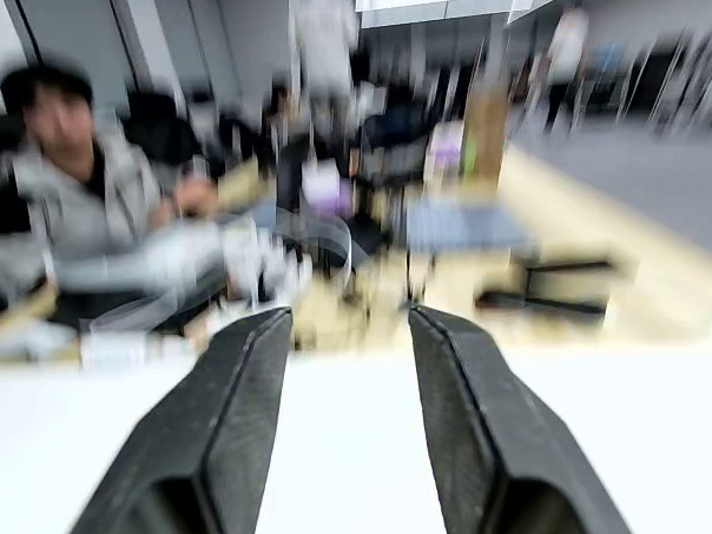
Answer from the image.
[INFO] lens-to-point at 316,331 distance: 49.2 cm.
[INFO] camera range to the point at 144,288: 54.5 cm.
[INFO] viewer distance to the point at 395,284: 58.8 cm.
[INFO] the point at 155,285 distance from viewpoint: 53.9 cm.
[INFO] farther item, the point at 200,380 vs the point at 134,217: The point at 134,217.
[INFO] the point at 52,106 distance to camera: 85.3 cm.
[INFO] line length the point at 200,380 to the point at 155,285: 55.2 cm.
